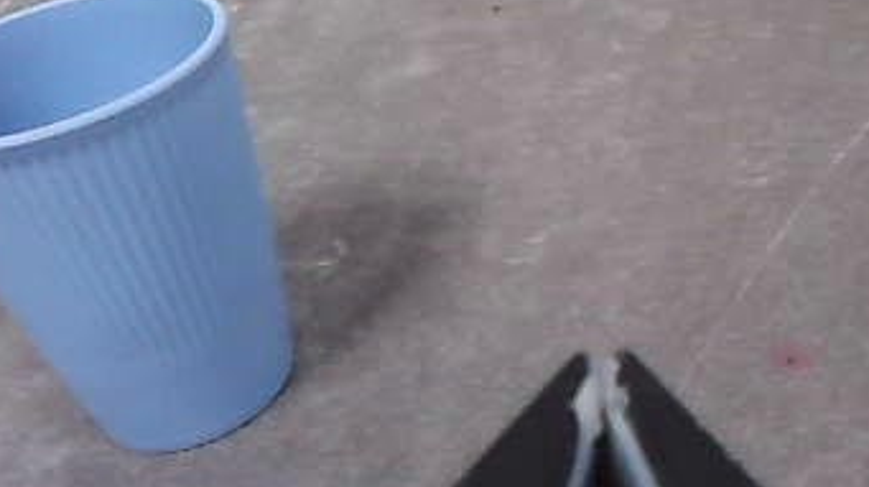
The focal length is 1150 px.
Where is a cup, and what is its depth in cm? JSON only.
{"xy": [70, 136], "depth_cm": 25.1}
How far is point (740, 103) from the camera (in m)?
0.41
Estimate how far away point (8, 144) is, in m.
0.25
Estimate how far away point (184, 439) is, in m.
0.31
